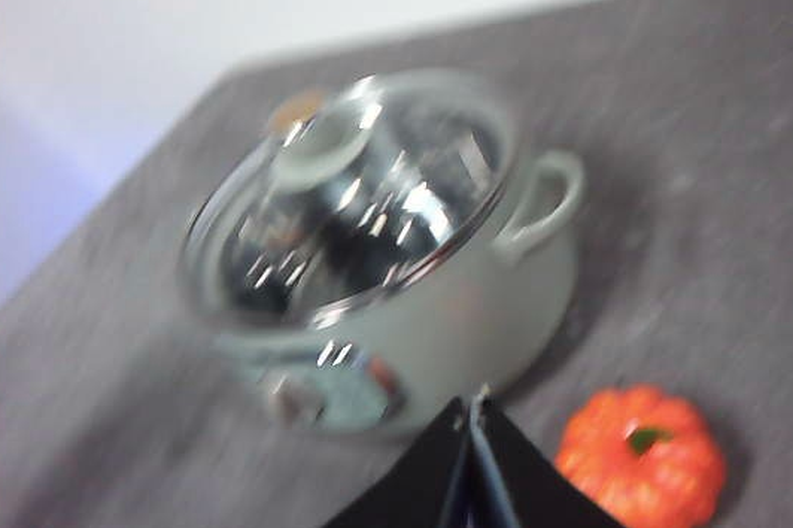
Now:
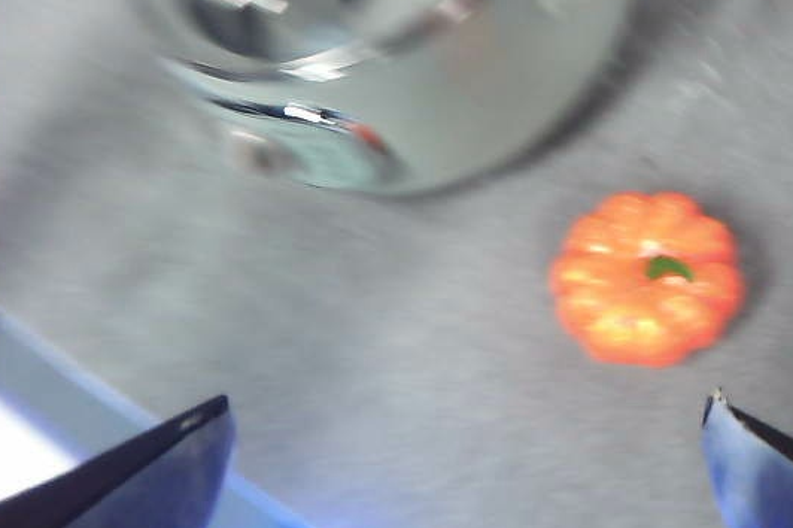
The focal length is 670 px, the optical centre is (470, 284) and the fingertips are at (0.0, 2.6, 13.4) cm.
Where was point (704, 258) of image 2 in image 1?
[679, 427]
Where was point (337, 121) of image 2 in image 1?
[358, 359]
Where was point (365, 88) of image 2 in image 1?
[378, 326]
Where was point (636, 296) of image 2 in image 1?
[629, 470]
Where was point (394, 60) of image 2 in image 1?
[398, 303]
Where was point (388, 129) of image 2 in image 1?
[398, 361]
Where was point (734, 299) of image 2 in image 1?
[718, 470]
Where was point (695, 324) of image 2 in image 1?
[686, 487]
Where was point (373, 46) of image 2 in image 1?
[380, 293]
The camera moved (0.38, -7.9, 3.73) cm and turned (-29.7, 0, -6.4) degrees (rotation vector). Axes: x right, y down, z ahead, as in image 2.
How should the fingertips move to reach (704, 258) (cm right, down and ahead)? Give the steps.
Same point in image 1: (679, 427)
Lens distortion: small
Without the rotation = (679, 427) rotated by (29.7, 0, 6.4) degrees = (685, 95)
Disparity in y = 95 - 258 = -163 px
Pixels from centre = 95 - 284 = -189 px
Depth = (focal length * move down - pixels from centre * move ahead) / disparity = (670 * (-7.9) - (-189) * 3.73) / (-163) = (-5293 - (-704.97)) / (-163) = -4588.03 / (-163) = 28.1 cm
Right of the camera = (x - centre x) * depth / focal length = (704 - 470) * 28.1 / 670 = 9.8 cm
Down from the camera = (y - centre y) * depth / focal length = (258 - 284) * 28.1 / 670 = -1.1 cm
From the fingertips = (right, down, depth) - fingertips = (9.8, -1.1, 28.1) - (0.0, 2.6, 13.4) = (9.8, -3.7, 14.7) cm
If I closed now, would that point be between the fingertips? no
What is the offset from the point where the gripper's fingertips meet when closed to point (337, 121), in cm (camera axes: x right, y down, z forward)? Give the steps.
Same point in image 1: (358, 359)
Lens distortion: small
Without the rotation = (358, 359) rotated by (29.7, 0, 6.4) degrees = (361, -19)
Disparity in y = -19 - 121 = -140 px
Pixels from centre = -19 - 284 = -303 px
Depth = (focal length * move down - pixels from centre * move ahead) / disparity = (670 * (-7.9) - (-303) * 3.73) / (-140) = (-5293 - (-1130.19)) / (-140) = -4162.81 / (-140) = 29.7 cm
Right of the camera = (x - centre x) * depth / focal length = (337 - 470) * 29.7 / 670 = -5.9 cm
Down from the camera = (y - centre y) * depth / focal length = (121 - 284) * 29.7 / 670 = -7.2 cm
From the fingertips = (right, down, depth) - fingertips = (-5.9, -7.2, 29.7) - (0.0, 2.6, 13.4) = (-5.9, -9.8, 16.3) cm
If I closed now, would that point be between the fingertips? no
